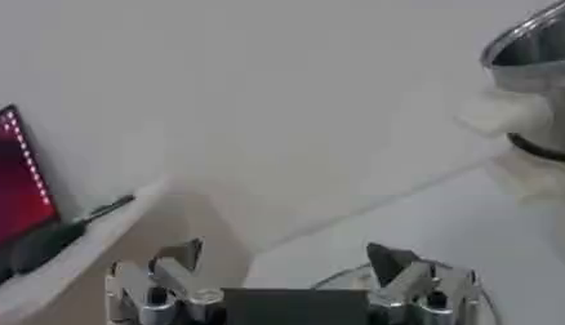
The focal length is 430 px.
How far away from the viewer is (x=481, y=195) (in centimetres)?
61.3

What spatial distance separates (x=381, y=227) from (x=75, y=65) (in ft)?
1.972

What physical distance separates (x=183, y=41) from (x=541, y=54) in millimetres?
514

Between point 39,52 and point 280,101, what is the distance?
457 millimetres

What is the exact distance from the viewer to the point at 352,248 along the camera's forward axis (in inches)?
25.76

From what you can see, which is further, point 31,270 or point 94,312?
point 94,312

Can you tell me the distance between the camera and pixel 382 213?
0.709 m

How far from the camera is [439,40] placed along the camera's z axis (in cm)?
63.8

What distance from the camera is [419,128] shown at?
2.253 feet

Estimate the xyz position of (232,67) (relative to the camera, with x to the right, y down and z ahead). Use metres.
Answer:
(-0.084, -0.159, 0.703)

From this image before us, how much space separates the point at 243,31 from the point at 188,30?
93 millimetres

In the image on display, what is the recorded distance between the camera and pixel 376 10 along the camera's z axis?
0.638 m

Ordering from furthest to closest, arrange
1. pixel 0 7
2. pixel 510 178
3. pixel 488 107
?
pixel 0 7, pixel 510 178, pixel 488 107

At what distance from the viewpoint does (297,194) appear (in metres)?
0.759

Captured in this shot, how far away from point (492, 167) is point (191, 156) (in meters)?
0.521

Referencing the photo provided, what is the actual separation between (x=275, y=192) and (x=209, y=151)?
13.9 centimetres

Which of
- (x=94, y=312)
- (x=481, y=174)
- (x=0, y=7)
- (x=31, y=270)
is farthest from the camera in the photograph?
(x=94, y=312)

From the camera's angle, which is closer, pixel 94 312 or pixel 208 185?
pixel 208 185

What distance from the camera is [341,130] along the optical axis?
70.9 centimetres

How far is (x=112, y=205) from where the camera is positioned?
0.708 m

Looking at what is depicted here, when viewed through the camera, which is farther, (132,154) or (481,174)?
(132,154)

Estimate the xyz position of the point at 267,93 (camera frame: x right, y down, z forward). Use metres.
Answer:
(-0.025, -0.116, 0.708)

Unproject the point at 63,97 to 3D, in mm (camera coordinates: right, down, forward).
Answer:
(-409, -122, 772)
